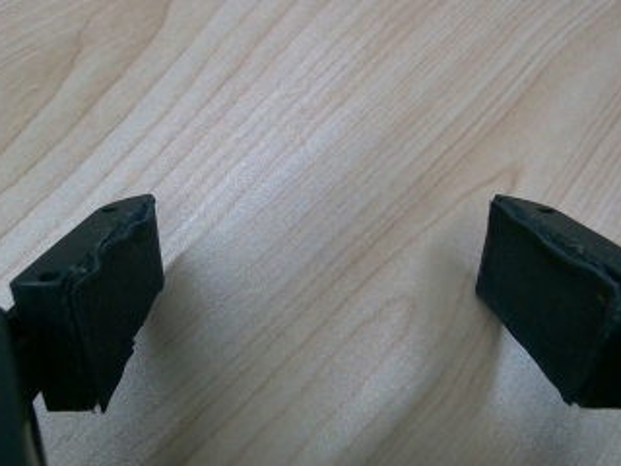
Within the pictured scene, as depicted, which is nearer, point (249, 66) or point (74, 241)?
point (74, 241)

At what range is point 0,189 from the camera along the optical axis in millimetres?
110

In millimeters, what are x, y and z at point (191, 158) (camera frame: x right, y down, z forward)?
(-33, -21, 116)

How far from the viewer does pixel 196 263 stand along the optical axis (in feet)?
0.34

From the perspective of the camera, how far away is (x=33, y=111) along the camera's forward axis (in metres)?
0.12

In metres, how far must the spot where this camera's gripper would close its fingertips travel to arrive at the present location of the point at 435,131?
0.05

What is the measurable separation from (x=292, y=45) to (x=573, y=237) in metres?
0.10

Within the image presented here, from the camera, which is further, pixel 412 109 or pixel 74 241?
pixel 412 109

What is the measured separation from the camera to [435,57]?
0.14 metres

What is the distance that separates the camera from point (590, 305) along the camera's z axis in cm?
6.5

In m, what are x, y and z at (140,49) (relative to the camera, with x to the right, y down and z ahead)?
(-0.054, -0.059, 0.132)

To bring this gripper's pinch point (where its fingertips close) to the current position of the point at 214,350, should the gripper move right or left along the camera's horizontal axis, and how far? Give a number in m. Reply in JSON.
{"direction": "left", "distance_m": 0.027}

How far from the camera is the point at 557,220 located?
8.0 cm

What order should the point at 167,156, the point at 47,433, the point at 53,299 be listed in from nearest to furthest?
the point at 53,299 < the point at 47,433 < the point at 167,156

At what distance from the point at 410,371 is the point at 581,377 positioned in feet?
0.12

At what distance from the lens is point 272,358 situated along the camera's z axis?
0.10 m

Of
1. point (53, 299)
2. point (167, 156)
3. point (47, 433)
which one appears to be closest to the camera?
point (53, 299)

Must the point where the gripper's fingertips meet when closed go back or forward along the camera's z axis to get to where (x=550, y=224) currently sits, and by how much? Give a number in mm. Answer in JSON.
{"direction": "back", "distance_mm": 33}

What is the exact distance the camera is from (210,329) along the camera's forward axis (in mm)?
98

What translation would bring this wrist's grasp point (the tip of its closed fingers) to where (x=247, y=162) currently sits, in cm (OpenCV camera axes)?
(-2.3, -2.2, 0.5)

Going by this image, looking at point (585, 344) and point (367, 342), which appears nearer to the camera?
point (585, 344)

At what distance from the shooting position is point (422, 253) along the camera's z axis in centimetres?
10.8

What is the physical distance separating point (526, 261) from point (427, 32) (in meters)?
0.10

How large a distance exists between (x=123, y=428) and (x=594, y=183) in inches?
5.30

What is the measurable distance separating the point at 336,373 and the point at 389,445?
18 mm

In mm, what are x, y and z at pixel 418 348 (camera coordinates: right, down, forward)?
(25, 27, 98)

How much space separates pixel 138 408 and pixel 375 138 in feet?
0.30
